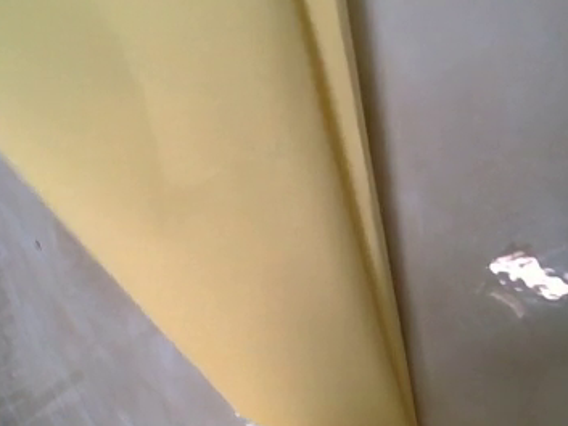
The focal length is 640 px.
- Camera-to-spot at pixel (213, 110) range?
A. 6 inches
B. 3 inches
- B
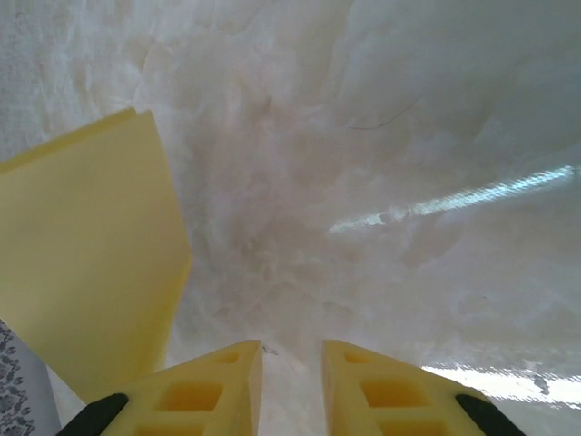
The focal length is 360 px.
- Camera-to-spot at pixel (69, 114) range?
A. 15 inches
B. 29 inches
- A
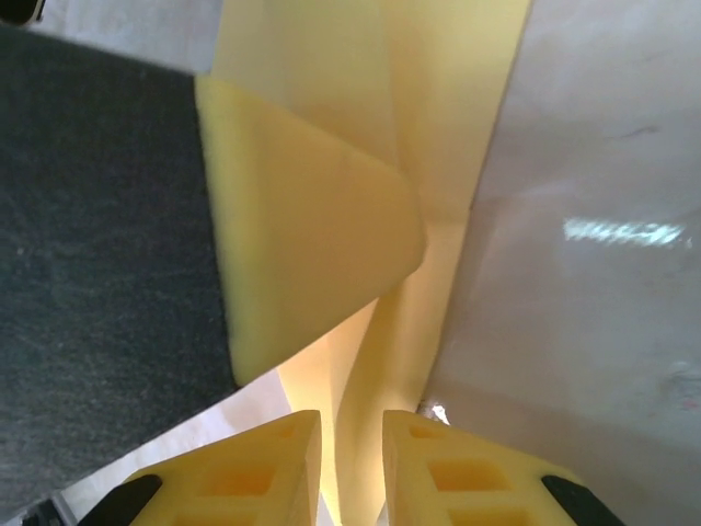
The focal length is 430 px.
- Camera-to-spot at pixel (519, 38) range?
A. 3 inches
B. 24 inches
C. 6 inches
D. 12 inches
- A
